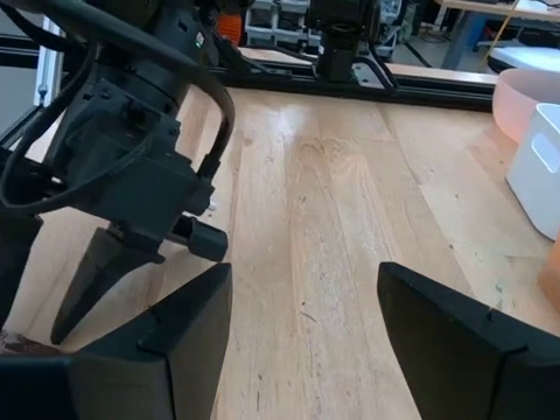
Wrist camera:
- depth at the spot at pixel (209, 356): 79 mm
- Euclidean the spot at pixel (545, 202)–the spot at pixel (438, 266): 138 mm
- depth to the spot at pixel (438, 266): 313 mm
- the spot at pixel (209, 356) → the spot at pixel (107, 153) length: 134 mm
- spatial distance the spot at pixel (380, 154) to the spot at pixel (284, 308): 256 mm
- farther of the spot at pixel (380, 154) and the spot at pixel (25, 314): the spot at pixel (380, 154)
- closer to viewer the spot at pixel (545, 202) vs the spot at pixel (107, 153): the spot at pixel (107, 153)
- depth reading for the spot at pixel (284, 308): 261 mm
